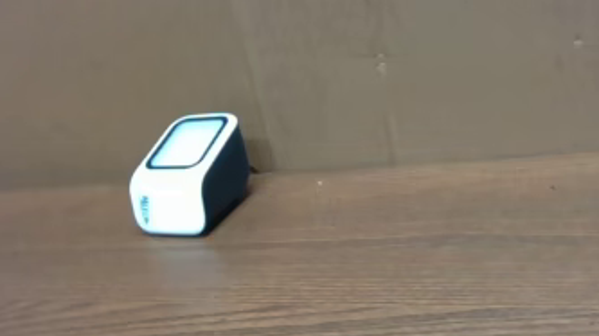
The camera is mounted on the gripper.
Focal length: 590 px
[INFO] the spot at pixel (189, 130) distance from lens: 64.1 cm
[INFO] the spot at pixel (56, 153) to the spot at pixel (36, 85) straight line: 9.7 cm
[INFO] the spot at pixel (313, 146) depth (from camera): 67.6 cm
